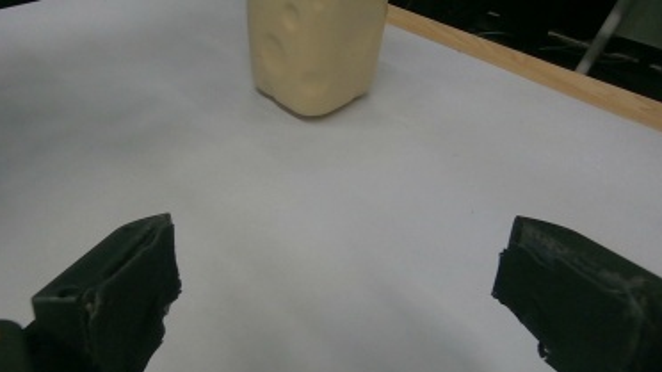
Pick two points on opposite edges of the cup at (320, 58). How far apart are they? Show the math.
Physical size ≈ 9.8 cm
Endpoints: (251, 58), (378, 58)
Size in pixels = 378 - 251 = 127 px
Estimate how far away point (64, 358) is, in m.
0.06
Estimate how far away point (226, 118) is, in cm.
30.5
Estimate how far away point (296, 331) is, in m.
0.19
